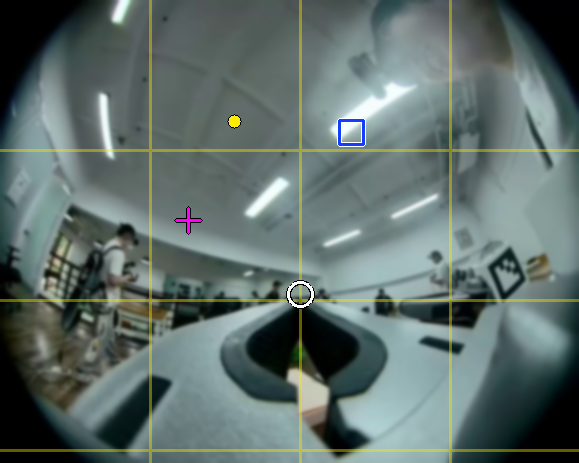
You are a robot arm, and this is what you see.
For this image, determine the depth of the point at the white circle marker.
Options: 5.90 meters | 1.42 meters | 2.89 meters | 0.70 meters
5.90 meters

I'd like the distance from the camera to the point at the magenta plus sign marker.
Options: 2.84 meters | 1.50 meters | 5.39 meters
2.84 meters

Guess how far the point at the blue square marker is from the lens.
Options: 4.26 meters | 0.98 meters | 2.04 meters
2.04 meters

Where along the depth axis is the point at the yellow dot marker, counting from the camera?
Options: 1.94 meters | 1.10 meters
1.94 meters

